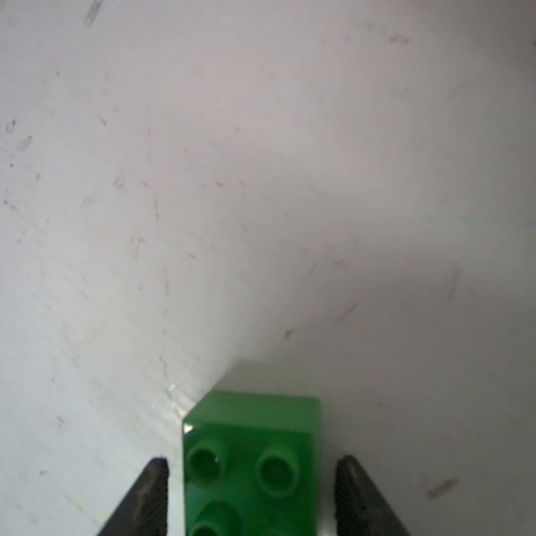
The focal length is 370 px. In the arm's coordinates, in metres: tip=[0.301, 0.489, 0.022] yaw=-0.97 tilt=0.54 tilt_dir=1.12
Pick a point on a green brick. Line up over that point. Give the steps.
Green brick: at (250, 436)
Going straight down, the gripper lands at: (254, 477)
Gap right in the image ≈ 0.002 m
Gap up in the image ≈ 0.016 m
Image right, in the arm's axes = (cos(yaw), sin(yaw)) = (cos(-0.97), sin(-0.97)) = (0.565, -0.825)
Image up, in the arm's axes = (-sin(yaw), cos(yaw)) = (0.825, 0.565)
Move = gap right × image right + gap up × image up = 0.002 × (0.565, -0.825) + 0.016 × (0.825, 0.565) = (0.014, 0.007) m
New position = tip + move = (0.301, 0.489) + (0.014, 0.007) = (0.315, 0.496) m
Length of the move = √(0.014² + 0.007²) = 0.016 m
Lined up already (within 0.02 m)? 0.016 < 0.02, so yes
